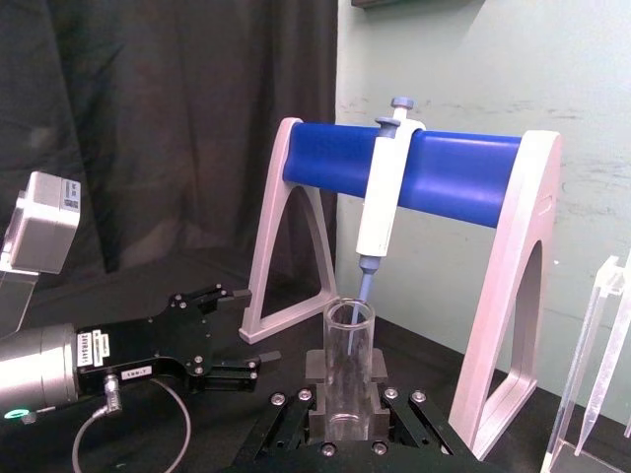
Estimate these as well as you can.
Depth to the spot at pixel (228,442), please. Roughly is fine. roughly 0.35 m
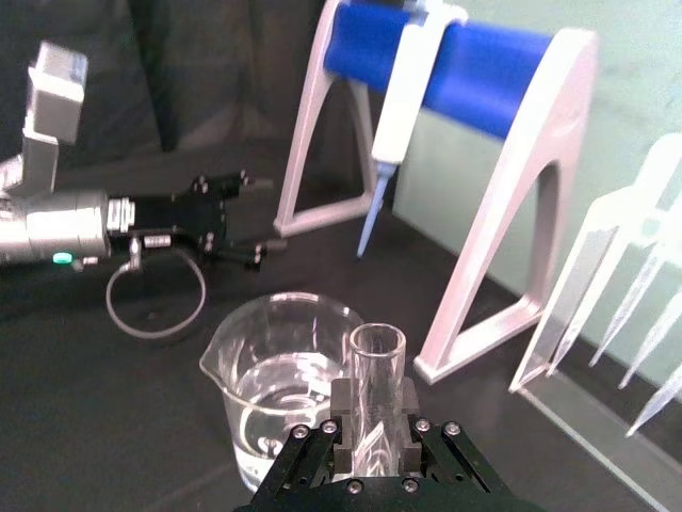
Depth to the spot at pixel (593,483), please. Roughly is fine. roughly 0.31 m
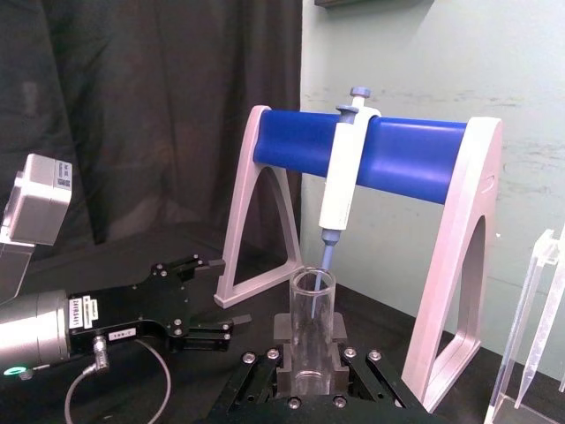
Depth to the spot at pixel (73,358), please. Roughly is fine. roughly 0.28 m
